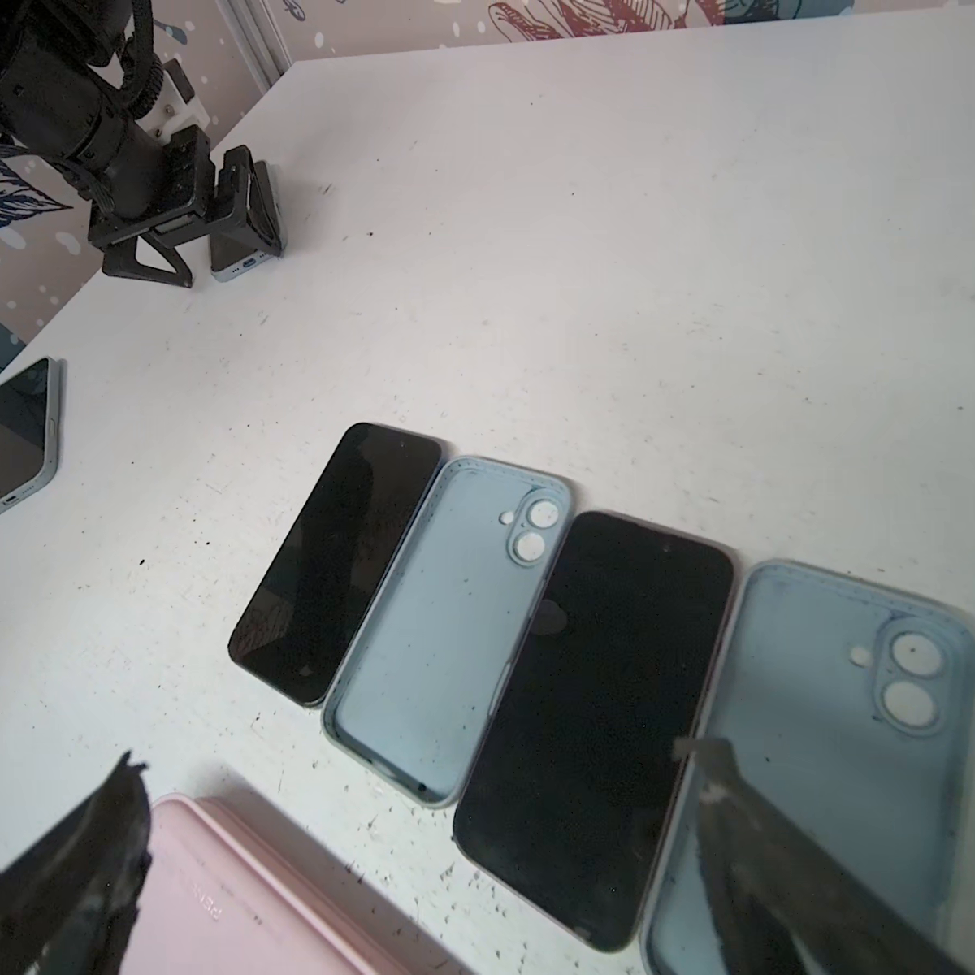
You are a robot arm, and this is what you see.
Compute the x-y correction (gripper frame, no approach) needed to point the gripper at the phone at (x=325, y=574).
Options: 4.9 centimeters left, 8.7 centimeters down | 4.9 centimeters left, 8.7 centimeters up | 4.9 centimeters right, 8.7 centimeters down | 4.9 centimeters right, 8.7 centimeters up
4.9 centimeters left, 8.7 centimeters down
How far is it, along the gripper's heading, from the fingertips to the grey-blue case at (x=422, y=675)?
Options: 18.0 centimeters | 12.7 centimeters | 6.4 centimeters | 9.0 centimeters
12.7 centimeters
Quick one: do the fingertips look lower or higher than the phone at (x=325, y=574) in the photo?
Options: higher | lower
lower
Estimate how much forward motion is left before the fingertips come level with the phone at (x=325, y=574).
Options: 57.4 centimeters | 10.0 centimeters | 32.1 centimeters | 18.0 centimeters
18.0 centimeters
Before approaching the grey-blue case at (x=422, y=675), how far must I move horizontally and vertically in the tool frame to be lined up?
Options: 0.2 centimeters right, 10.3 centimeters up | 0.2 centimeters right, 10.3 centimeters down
0.2 centimeters right, 10.3 centimeters down
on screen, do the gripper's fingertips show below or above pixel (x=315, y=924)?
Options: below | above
above
